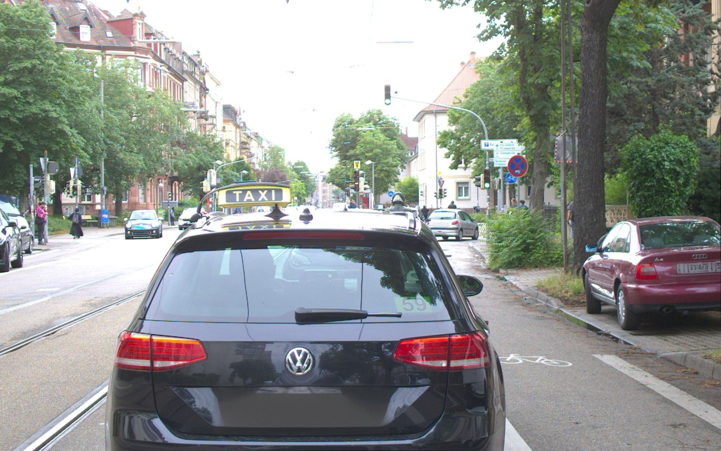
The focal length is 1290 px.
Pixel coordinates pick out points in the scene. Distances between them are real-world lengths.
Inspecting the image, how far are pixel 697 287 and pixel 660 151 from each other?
18471mm

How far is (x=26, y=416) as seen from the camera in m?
9.34

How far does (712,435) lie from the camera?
892 centimetres

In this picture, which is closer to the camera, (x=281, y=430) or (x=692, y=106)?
(x=281, y=430)

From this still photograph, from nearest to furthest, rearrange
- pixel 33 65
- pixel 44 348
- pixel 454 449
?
pixel 454 449
pixel 44 348
pixel 33 65

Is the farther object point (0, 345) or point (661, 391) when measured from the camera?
point (0, 345)

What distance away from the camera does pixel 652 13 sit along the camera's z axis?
108 ft

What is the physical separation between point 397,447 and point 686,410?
5.61 metres

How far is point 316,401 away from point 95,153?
235 feet

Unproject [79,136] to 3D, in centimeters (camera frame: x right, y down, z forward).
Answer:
(-1590, -477, 7335)

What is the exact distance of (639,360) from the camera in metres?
13.4

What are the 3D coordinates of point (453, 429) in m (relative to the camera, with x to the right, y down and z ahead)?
(0.37, 0.80, 4.98)

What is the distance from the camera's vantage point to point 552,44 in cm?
3023

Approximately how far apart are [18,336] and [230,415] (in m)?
10.7

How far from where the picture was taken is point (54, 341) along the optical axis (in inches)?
569

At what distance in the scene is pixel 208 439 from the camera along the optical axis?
4961 millimetres

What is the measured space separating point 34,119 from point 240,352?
71.4m

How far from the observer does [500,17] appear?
112ft

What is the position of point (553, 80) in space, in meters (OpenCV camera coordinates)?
(4.52, -3.22, 29.72)

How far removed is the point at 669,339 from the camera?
15.3 meters

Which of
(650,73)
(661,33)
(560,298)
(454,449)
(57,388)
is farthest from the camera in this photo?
(650,73)

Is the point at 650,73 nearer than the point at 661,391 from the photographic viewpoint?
No

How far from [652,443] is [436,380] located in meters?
3.96
